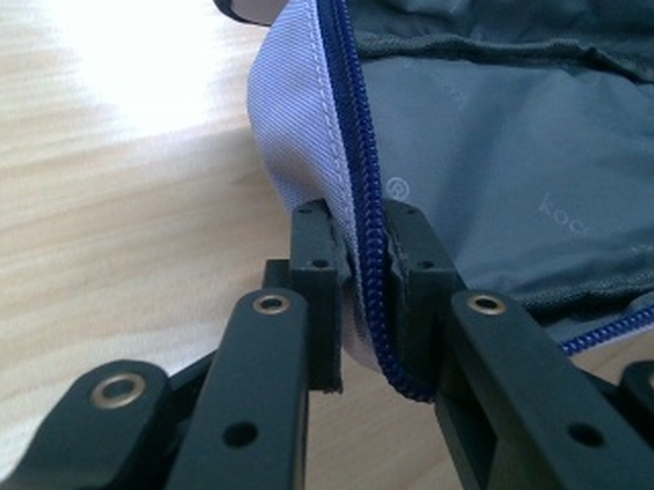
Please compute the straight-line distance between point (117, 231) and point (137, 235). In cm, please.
0.9 centimetres.

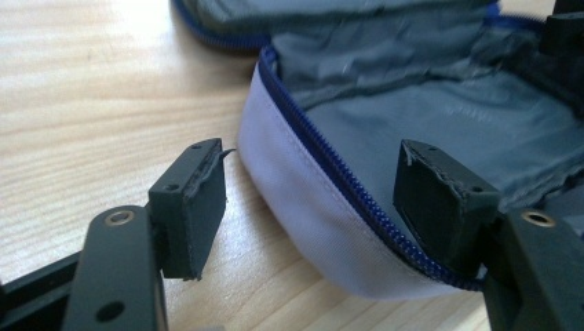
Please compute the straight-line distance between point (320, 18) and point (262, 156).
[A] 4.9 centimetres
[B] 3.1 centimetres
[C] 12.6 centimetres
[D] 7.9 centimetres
D

